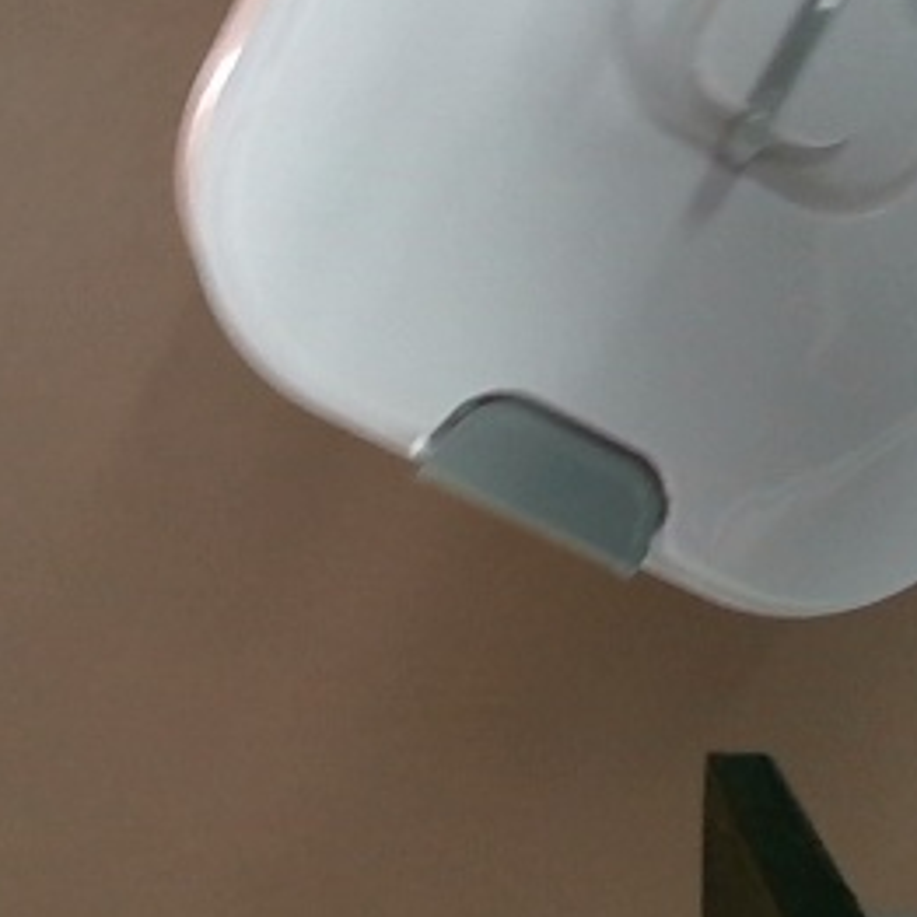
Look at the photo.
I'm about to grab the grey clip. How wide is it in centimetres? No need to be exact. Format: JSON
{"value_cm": 3}
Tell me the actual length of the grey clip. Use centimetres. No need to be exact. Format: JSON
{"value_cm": 6}
